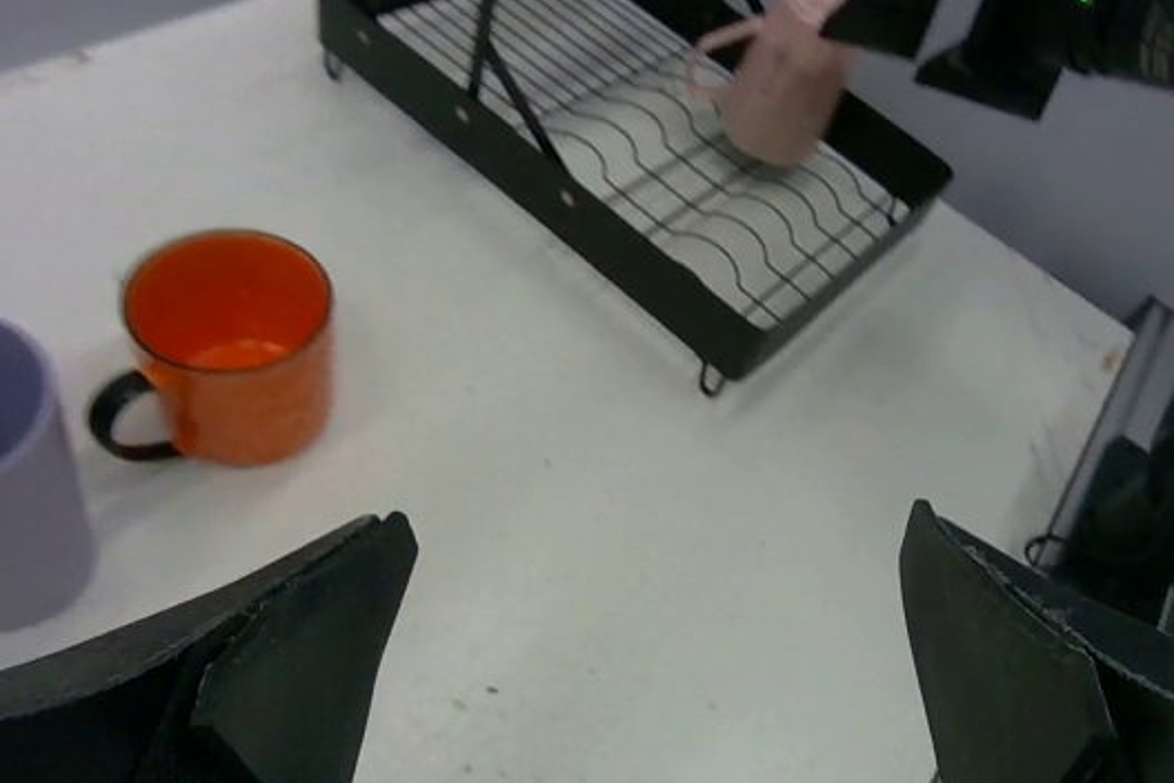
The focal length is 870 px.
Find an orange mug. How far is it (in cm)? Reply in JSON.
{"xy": [223, 305], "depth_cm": 43.8}
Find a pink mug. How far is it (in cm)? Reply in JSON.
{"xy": [777, 105], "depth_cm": 63.8}
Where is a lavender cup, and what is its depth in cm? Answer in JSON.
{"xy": [32, 550], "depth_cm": 32.5}
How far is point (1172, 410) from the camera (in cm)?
50.9
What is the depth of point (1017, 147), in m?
0.76
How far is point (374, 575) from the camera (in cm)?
13.9
